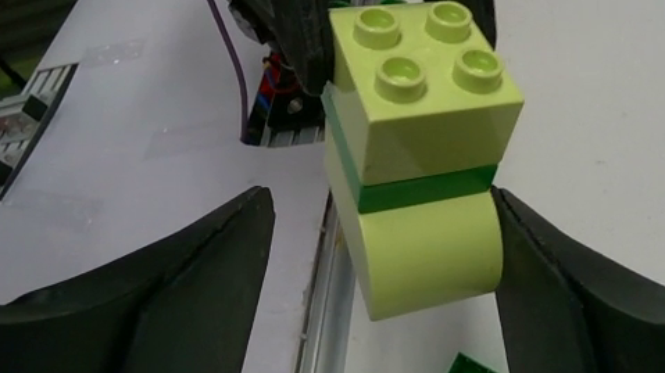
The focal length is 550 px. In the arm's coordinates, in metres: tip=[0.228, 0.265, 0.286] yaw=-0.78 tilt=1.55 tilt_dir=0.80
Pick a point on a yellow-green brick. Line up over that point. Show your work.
Yellow-green brick: pixel (425, 96)
Going straight down, the gripper lands at: (380, 198)
Gap right in the picture ≈ 0.027 m
Gap up in the picture ≈ -0.009 m (measured in the arm's xy plane; from this camera angle, the point appears above the landing spot)
Picture right, in the arm's axes = (cos(yaw), sin(yaw)) = (cos(-0.78), sin(-0.78)) = (0.711, -0.703)
Picture up, in the arm's axes = (-sin(yaw), cos(yaw)) = (0.703, 0.711)
Move = gap right * picture right + gap up * picture up = 0.027 * (0.711, -0.703) + (-0.009) * (0.703, 0.711) = (0.013, -0.025) m
Target = tip + move = (0.228, 0.265) + (0.013, -0.025) = (0.241, 0.240) m
Length of the move = sqrt(0.013^2 + (-0.025)^2) = 0.028 m
Lined up to begin with (within 0.02 m)? 0.028 >= 0.02, so no
